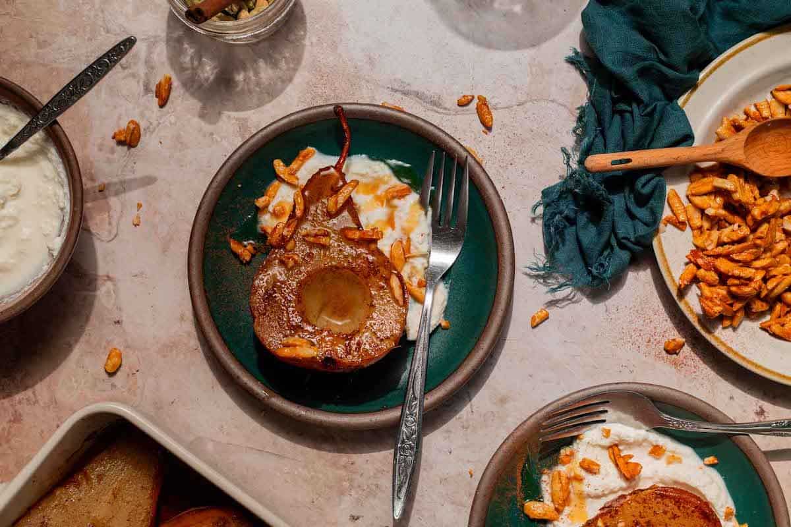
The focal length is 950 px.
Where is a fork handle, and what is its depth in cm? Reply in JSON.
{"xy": [414, 410], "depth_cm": 47.8}
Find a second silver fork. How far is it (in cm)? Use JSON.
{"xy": [436, 269], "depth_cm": 49.8}
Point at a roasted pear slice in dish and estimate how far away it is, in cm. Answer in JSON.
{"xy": [328, 284], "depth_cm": 47.9}
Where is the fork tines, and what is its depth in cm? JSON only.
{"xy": [574, 419], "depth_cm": 48.5}
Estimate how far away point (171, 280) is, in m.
0.520
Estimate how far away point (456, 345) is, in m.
0.498
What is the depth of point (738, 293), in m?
0.486
